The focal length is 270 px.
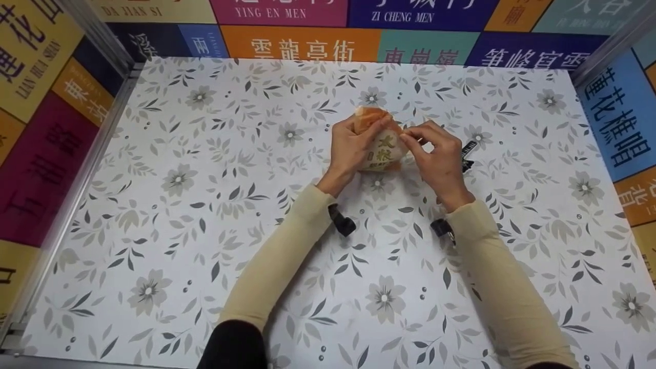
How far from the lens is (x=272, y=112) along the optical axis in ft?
2.102

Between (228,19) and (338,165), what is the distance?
46.6 centimetres

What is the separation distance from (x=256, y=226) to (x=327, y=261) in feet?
0.504

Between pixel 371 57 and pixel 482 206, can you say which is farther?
pixel 371 57

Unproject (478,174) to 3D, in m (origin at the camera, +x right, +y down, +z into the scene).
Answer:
(0.329, -0.030, 0.566)

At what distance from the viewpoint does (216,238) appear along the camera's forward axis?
0.518 meters

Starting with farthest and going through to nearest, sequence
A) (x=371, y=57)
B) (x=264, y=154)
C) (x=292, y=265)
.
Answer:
1. (x=371, y=57)
2. (x=264, y=154)
3. (x=292, y=265)

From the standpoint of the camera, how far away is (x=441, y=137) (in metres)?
0.428

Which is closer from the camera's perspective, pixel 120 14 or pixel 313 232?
pixel 313 232

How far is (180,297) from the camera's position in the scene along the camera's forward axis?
476mm

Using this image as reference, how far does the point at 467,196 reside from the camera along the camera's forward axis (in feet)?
1.433

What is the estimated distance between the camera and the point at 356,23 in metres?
0.615

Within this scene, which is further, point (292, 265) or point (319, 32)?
point (319, 32)

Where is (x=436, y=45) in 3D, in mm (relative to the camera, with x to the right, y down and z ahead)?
(278, -347, 652)

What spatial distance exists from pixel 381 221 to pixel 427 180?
0.124 m

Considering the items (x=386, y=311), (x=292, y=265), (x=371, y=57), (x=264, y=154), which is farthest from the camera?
(x=371, y=57)

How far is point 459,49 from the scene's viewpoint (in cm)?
65.4

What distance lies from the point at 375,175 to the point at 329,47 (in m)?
0.350

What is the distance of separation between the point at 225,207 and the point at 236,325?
0.238m

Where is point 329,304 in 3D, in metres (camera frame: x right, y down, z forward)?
(0.015, 0.199, 0.468)

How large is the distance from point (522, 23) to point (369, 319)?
691 mm

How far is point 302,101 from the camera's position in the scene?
0.649m

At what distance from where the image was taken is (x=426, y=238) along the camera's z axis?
0.514 meters
